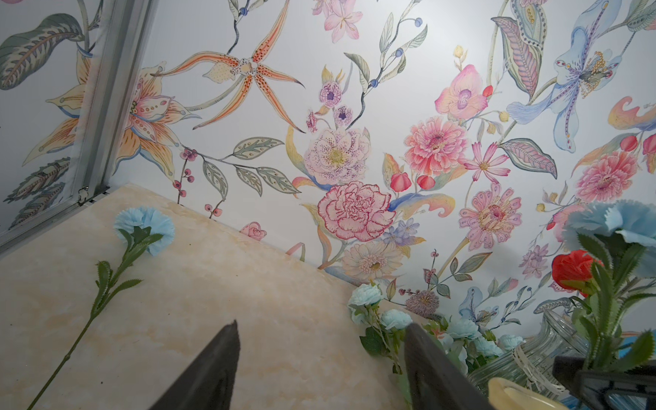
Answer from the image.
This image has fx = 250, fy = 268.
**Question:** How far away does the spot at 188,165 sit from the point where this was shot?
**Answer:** About 0.441 meters

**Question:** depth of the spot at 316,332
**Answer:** About 0.410 meters

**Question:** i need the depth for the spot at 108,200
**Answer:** About 0.382 meters

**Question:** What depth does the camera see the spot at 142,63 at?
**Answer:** About 0.372 meters

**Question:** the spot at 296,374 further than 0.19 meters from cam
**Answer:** Yes

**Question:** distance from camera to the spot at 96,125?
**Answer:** About 0.369 meters

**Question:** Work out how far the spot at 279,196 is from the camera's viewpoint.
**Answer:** About 0.483 meters

